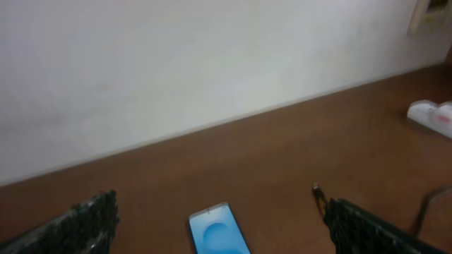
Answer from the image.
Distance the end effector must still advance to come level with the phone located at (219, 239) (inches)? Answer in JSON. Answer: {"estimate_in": 6.7}
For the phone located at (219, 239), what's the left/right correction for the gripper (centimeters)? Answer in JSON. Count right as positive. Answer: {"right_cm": -1.1}
